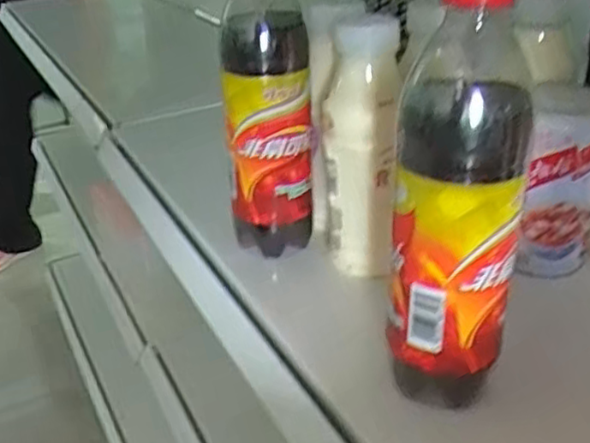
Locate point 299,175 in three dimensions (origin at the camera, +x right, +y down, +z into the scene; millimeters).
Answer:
(3, -33, 479)

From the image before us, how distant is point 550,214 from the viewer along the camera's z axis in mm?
452

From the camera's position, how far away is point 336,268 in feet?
1.60

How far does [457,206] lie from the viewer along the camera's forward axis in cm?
31.0

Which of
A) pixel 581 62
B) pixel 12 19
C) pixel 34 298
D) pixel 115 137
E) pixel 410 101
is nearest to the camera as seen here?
pixel 410 101

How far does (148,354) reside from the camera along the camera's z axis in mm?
911

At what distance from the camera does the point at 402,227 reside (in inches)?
13.31

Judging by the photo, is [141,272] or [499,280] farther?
[141,272]

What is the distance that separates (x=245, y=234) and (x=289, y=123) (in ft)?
0.31

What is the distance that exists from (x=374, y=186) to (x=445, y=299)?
0.12 metres

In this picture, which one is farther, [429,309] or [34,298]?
[34,298]

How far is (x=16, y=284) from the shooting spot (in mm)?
1685

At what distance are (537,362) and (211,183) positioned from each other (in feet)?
1.73

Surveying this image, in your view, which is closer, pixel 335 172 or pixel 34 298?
pixel 335 172

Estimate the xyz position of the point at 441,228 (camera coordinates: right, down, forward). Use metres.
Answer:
(0.068, 0.003, 0.316)

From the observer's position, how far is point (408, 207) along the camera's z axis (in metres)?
0.33

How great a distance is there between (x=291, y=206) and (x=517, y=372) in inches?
8.08

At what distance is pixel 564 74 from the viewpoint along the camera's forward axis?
0.49 m

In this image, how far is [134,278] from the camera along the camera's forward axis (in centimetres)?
106.8

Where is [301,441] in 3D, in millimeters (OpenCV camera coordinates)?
(4, 124, 389)

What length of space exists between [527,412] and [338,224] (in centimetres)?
19.9

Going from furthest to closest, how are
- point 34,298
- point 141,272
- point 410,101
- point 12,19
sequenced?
point 34,298 → point 12,19 → point 141,272 → point 410,101

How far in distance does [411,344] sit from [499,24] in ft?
0.54
